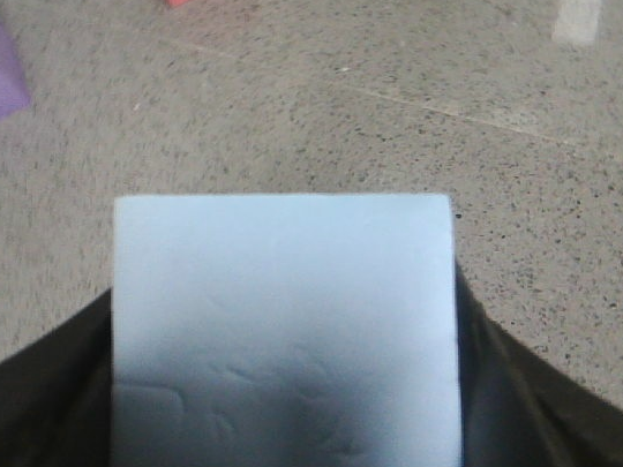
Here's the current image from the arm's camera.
what is distance of the spot at (x=543, y=224) to the camera
Report lengths in mm.
Estimated at 310 mm.
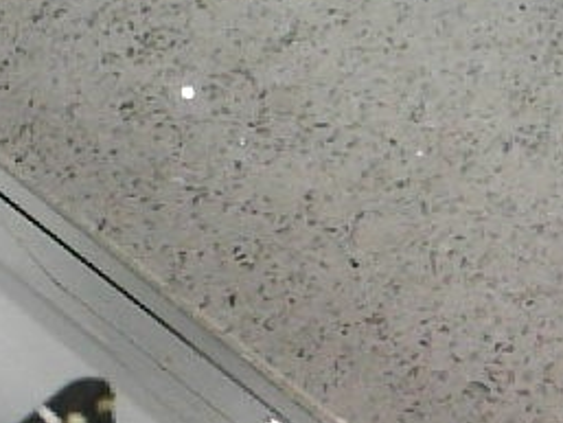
what is distance of the spot at (x=178, y=42) to the camera
Report lengths in mm.
Estimated at 340 mm.
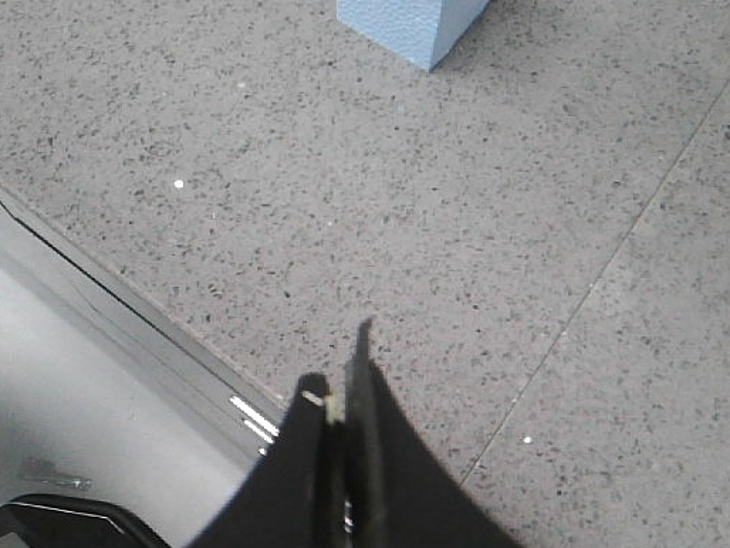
what is distance of the spot at (x=0, y=51) to the camera
Report lengths in mm.
Estimated at 345 mm.
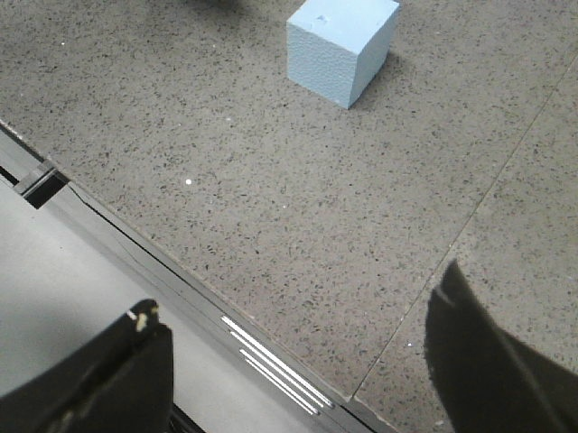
what is distance of the spot at (x=217, y=38) to the camera
Report lengths in mm.
Estimated at 393 mm.
